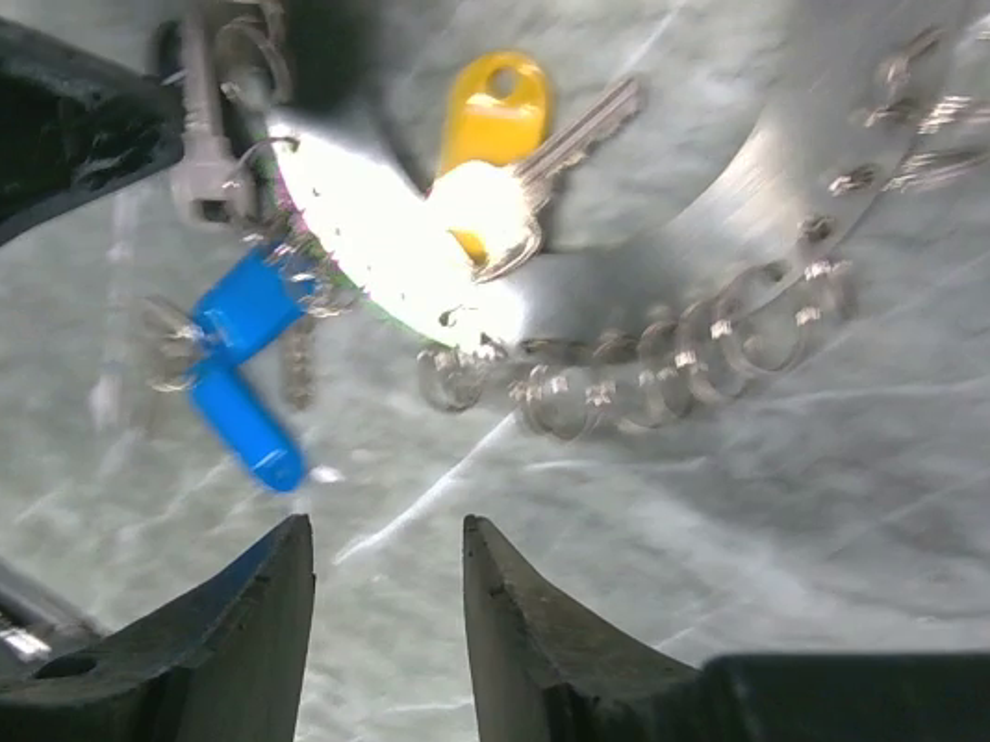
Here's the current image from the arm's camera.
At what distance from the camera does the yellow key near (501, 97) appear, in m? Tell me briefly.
The distance from the camera to the yellow key near (501, 97) is 0.158 meters.
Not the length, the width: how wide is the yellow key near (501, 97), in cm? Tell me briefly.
For the yellow key near (501, 97), the width is 2.3 centimeters.
